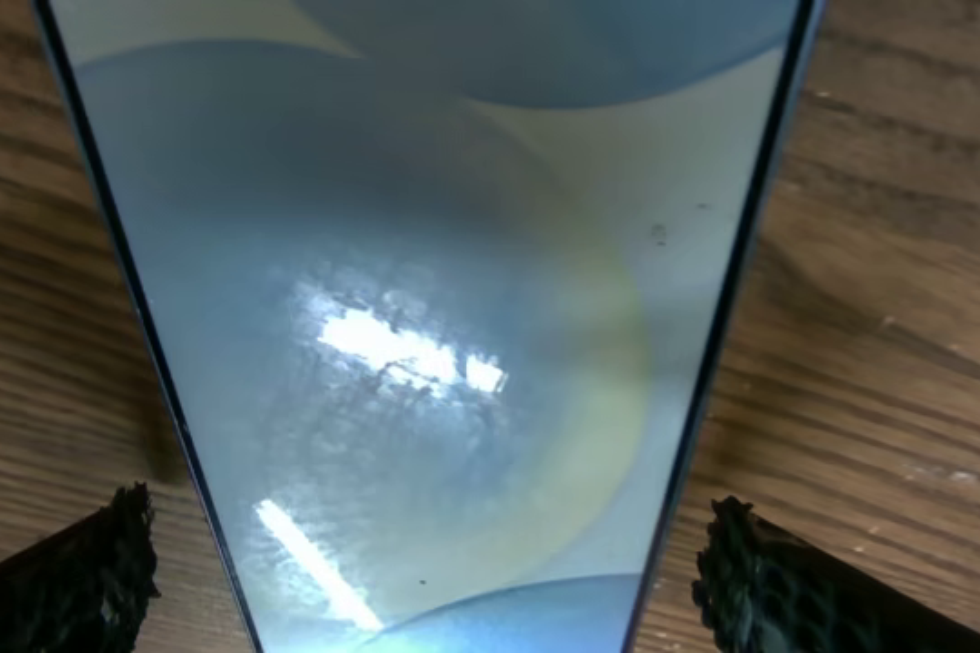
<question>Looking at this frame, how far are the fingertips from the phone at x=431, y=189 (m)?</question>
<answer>0.057</answer>
